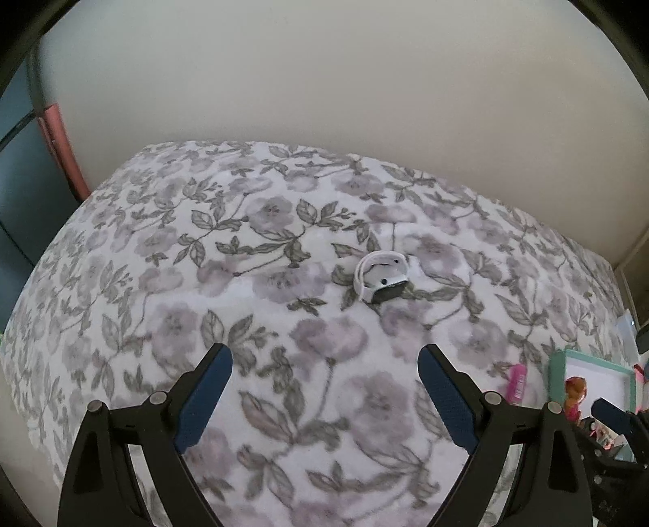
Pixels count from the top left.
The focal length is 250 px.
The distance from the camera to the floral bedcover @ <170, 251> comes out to 28.0 cm.
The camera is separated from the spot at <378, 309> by 24.0 cm.
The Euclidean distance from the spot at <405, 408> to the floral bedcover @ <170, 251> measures 32.0 cm.
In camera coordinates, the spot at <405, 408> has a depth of 18.8 cm.
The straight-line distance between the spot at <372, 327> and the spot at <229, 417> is 15.5 cm.
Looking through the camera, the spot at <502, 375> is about 19.7 cm away.
